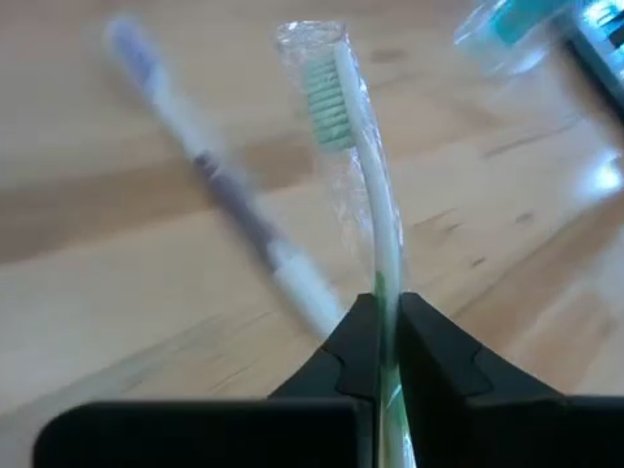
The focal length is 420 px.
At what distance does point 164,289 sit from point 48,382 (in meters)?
0.045

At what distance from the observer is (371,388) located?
0.196ft

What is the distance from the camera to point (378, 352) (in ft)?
0.240

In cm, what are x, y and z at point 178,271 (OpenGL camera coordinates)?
(-5.1, -1.4, -16.9)

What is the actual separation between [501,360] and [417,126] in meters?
0.242

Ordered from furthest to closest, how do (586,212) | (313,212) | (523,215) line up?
1. (586,212)
2. (523,215)
3. (313,212)

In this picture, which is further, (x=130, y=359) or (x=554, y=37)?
(x=554, y=37)

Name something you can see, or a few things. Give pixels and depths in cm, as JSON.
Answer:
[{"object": "purple toothbrush", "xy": [213, 183], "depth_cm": 19.4}]

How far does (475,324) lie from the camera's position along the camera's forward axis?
226 millimetres

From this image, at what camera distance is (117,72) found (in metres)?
0.198

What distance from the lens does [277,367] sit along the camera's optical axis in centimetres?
16.8

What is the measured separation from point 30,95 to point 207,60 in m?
0.083

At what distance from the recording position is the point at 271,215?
20.0 cm

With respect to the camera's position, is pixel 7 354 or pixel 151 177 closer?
pixel 7 354

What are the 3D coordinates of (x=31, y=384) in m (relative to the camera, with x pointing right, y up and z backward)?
(-0.084, -0.045, -0.134)

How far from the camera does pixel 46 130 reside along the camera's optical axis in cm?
17.2

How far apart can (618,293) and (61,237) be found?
0.369 metres

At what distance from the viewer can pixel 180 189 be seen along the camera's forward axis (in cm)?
18.5
